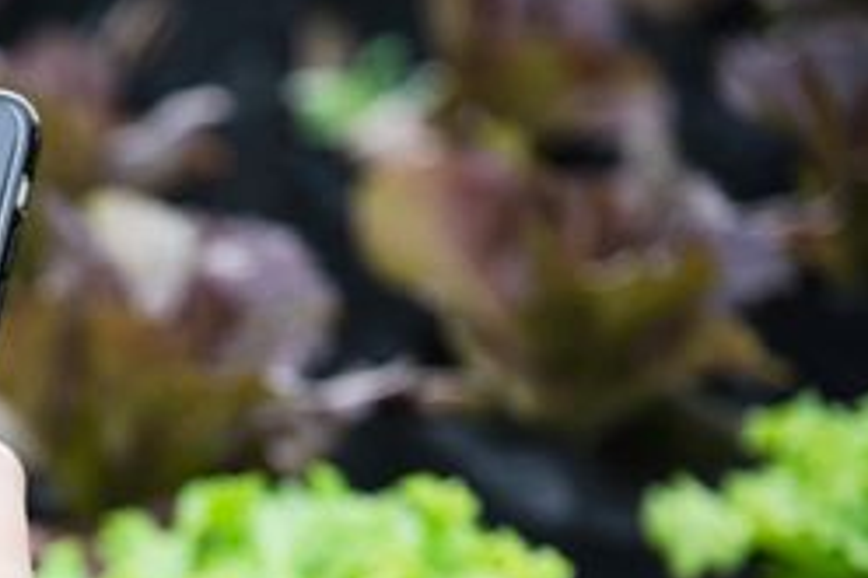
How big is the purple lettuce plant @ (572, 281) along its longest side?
It's 0.23 metres long.
